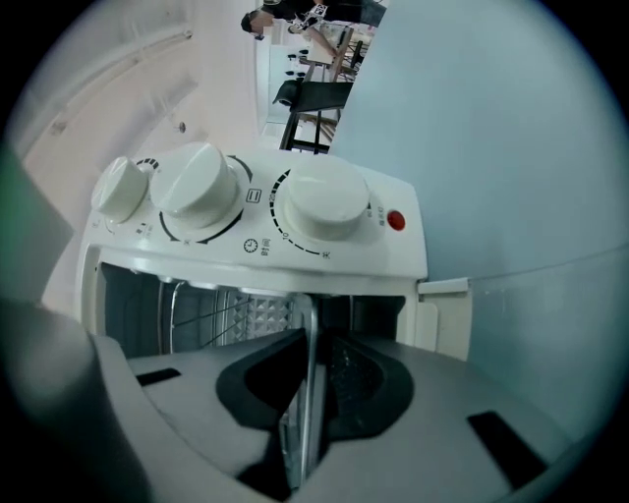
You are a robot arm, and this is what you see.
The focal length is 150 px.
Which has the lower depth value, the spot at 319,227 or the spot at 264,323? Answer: The spot at 319,227.
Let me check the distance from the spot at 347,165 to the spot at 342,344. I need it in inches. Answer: About 4.0 in.
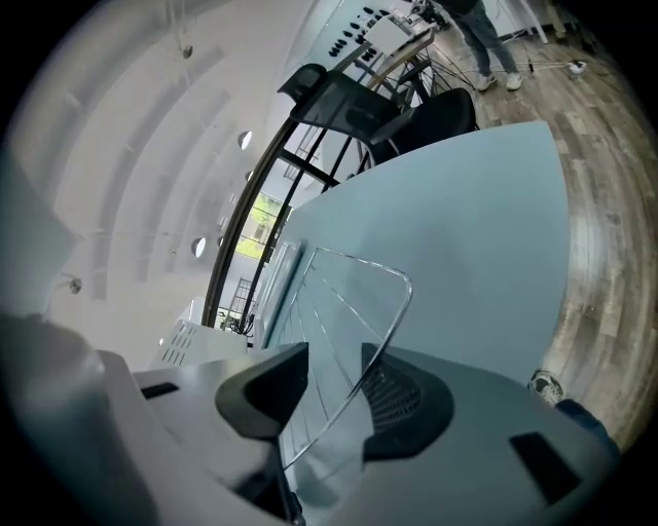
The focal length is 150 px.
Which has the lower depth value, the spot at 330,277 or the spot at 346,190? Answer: The spot at 330,277.
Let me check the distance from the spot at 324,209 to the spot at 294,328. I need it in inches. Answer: About 9.1 in.
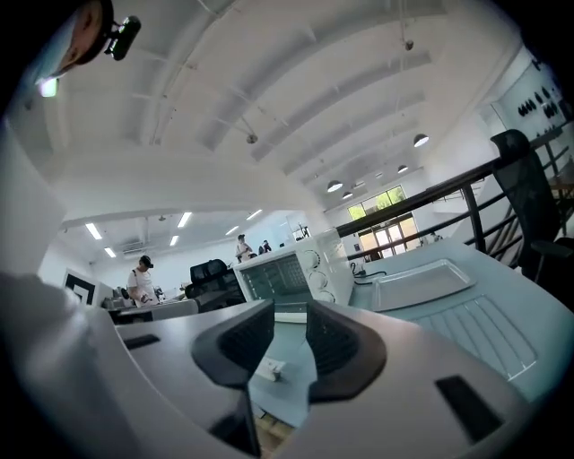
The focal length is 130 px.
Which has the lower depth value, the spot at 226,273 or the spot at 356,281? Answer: The spot at 356,281.
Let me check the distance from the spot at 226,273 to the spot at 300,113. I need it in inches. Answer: About 137.6 in.
